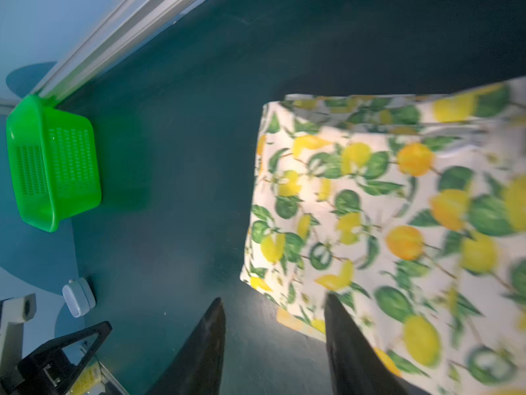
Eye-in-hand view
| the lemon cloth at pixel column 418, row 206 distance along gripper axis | 6 cm |
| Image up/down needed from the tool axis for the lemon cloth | Up |
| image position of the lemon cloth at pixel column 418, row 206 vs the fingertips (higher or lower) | Higher |
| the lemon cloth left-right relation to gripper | Right |
